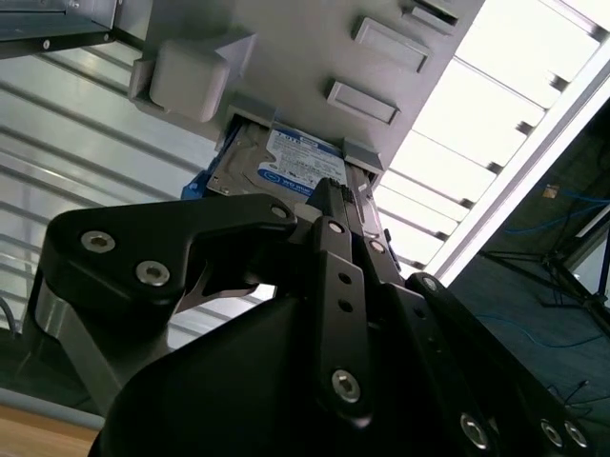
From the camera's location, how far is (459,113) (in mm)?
310

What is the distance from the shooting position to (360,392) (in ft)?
0.22

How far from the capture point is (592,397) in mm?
1711

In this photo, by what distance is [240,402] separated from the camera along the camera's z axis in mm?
62

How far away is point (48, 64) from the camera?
0.30 meters

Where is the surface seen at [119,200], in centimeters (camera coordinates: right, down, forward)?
(-17.6, -2.5, 35.9)

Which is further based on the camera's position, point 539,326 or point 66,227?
point 539,326

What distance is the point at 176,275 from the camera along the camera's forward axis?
0.08m

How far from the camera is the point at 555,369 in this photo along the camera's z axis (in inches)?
64.02

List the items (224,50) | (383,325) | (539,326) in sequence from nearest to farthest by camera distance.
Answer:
(383,325) → (224,50) → (539,326)

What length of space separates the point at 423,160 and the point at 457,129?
3.7 centimetres

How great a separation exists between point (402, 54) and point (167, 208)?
0.24 metres

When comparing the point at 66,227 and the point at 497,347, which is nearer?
the point at 66,227

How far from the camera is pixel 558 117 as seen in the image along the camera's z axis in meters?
0.31

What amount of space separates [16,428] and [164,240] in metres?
0.90

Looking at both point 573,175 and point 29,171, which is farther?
point 573,175

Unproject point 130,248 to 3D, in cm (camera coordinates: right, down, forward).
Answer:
(-3.6, 0.5, 7.8)

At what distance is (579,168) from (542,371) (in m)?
0.96

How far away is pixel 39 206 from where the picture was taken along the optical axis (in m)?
0.36

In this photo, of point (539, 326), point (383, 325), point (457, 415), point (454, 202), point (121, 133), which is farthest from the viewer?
point (539, 326)

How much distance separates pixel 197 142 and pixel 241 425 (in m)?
0.30

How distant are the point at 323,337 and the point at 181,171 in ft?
0.98

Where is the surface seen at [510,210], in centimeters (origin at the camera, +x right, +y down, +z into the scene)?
(19.4, -1.5, 35.3)
